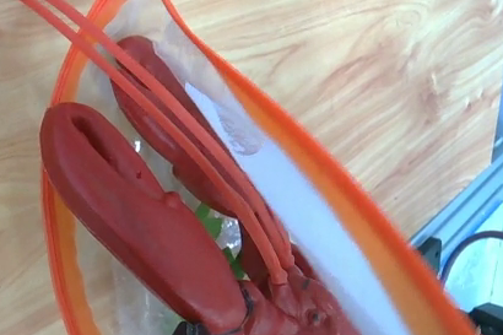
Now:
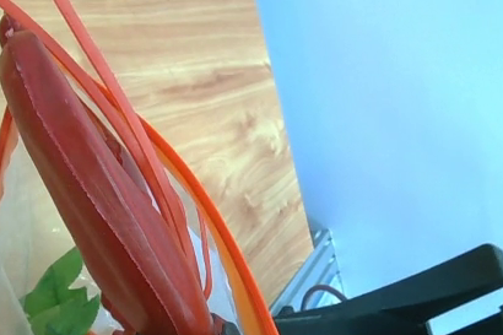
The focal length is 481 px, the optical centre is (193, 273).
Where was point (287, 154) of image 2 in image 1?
out of view
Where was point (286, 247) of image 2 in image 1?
[459, 157]
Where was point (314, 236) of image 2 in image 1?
[495, 145]
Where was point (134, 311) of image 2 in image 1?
moved
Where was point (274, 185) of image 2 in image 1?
[474, 64]
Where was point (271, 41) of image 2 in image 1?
out of view
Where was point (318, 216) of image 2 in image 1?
out of view
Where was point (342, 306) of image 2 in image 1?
moved
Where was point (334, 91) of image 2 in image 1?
out of view
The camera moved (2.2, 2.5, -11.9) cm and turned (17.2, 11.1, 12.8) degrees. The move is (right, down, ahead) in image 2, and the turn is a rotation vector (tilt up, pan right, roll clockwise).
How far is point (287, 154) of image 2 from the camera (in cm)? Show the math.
Match in image 1: out of view, so can't triangulate
Depth by eye: about 64.0 cm
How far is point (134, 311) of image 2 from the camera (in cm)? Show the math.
Match in image 1: it moved, so can't triangulate
Depth by eye: about 11.6 cm
